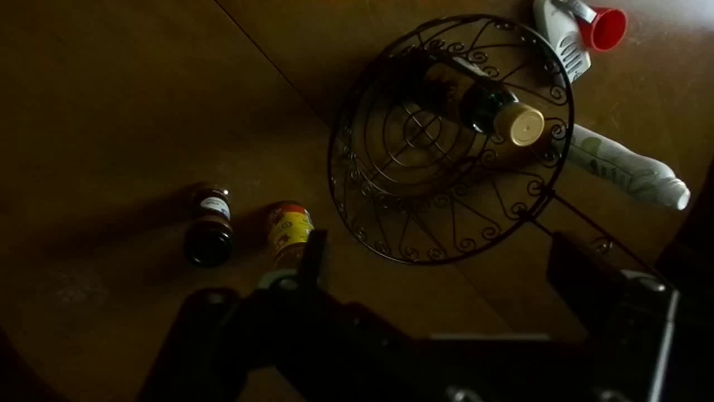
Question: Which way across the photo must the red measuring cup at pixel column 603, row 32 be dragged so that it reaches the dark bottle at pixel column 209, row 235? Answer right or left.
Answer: left

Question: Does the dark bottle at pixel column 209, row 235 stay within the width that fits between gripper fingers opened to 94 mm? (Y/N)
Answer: Y

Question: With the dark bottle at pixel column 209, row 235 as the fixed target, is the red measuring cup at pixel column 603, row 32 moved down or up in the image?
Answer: down

